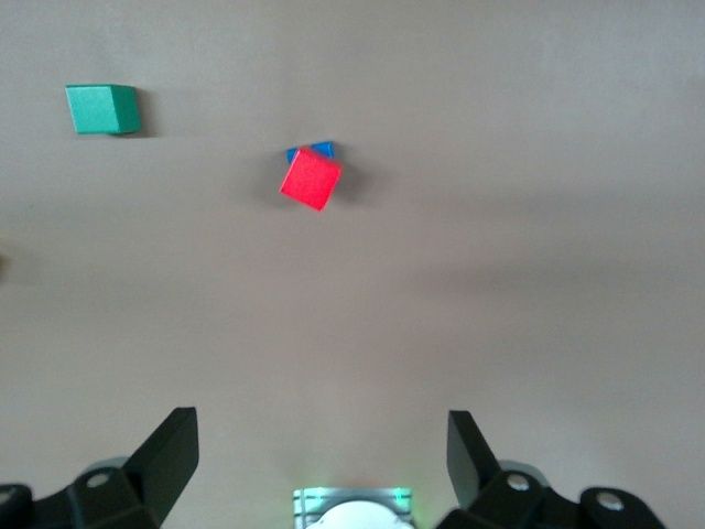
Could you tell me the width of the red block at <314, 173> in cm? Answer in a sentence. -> The red block at <314, 173> measures 4.8 centimetres across.
